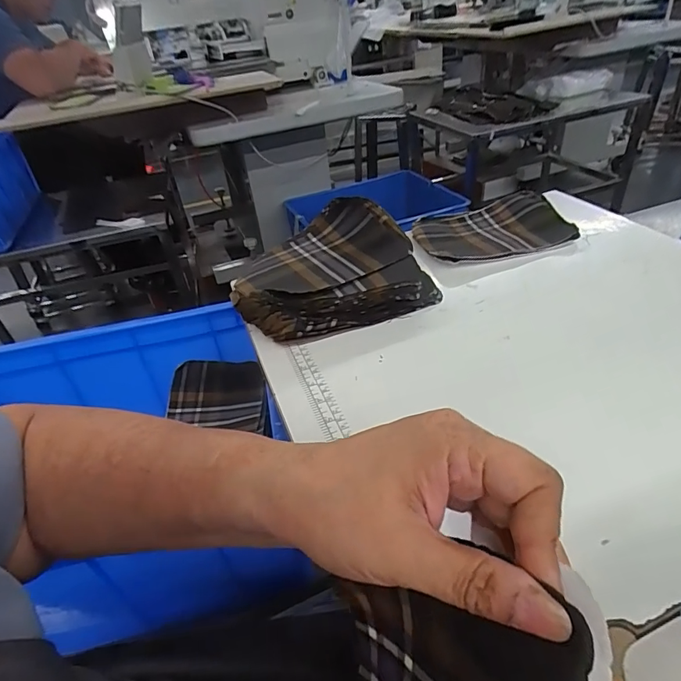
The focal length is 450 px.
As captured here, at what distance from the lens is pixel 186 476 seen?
21.7 cm

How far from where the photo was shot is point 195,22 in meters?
1.48

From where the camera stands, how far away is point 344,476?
0.18 m

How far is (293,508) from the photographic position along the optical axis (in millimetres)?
180

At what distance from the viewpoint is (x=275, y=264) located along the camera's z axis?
0.56m

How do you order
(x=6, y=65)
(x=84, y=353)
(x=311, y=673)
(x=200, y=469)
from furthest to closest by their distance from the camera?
(x=6, y=65)
(x=84, y=353)
(x=311, y=673)
(x=200, y=469)

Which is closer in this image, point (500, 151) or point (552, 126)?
point (552, 126)

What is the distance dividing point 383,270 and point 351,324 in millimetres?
81

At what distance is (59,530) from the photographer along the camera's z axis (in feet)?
0.86

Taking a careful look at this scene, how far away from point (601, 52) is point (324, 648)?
2.48 m

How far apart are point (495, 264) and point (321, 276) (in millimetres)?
220

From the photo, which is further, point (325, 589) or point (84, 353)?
point (84, 353)

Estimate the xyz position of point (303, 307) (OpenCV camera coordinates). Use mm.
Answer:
(-39, -34, 466)

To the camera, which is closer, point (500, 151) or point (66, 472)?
point (66, 472)

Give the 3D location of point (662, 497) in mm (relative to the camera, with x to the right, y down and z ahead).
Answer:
(213, 104, 301)

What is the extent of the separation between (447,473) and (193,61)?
1.92 metres

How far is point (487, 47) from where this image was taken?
7.023 feet

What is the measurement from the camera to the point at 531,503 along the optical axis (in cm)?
16.5

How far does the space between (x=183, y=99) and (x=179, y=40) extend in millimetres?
518

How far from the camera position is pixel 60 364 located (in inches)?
25.70

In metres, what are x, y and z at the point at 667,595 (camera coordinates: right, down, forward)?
(0.184, 0.144, 0.256)

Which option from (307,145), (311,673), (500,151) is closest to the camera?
(311,673)

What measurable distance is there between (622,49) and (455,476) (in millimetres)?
2648
